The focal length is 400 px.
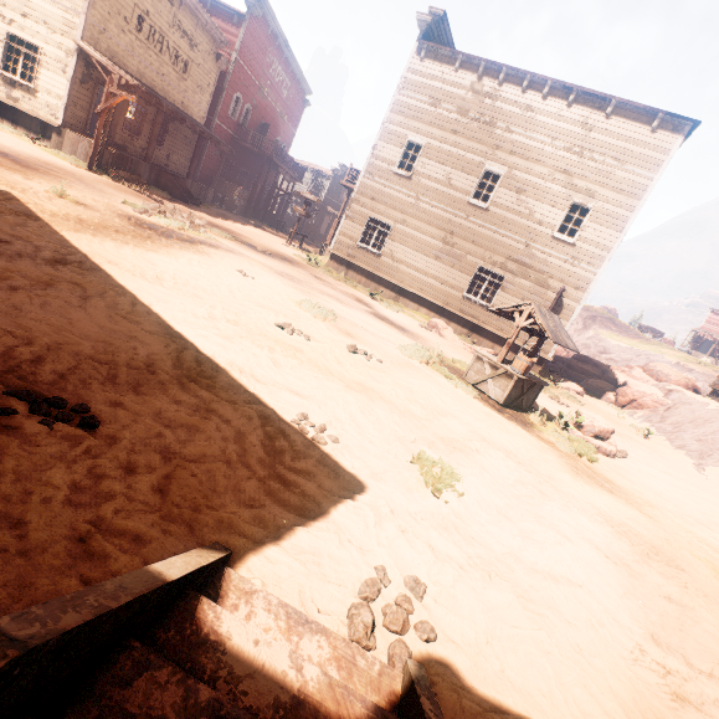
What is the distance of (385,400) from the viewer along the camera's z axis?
563 cm

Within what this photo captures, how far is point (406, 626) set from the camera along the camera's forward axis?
2.21m

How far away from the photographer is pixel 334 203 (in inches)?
1845

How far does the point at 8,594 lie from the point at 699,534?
912 centimetres

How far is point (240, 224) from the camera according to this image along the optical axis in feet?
76.3

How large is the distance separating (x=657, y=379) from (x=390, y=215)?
1789 cm

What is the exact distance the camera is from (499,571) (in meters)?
3.08

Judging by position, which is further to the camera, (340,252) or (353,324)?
(340,252)

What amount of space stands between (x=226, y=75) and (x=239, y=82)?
155cm

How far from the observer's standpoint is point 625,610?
3358mm

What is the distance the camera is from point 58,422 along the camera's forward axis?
8.26 ft

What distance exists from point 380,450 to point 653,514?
5437 mm

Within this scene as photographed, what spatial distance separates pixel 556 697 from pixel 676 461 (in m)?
13.4

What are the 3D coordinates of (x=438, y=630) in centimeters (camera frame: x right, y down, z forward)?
(47, 160, 233)

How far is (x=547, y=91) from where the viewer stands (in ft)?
53.7

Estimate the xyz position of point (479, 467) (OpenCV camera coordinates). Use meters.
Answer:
(1.49, 1.33, 4.85)

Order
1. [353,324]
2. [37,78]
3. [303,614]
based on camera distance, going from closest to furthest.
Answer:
[303,614]
[353,324]
[37,78]

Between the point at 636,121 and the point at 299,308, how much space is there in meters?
16.2

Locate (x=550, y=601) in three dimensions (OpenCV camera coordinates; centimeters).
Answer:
(149, 188, 305)

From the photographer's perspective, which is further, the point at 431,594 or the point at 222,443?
the point at 222,443

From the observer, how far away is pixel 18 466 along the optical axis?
2098 mm

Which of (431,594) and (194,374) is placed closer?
(431,594)

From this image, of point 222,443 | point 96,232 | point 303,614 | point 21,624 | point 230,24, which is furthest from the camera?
point 230,24
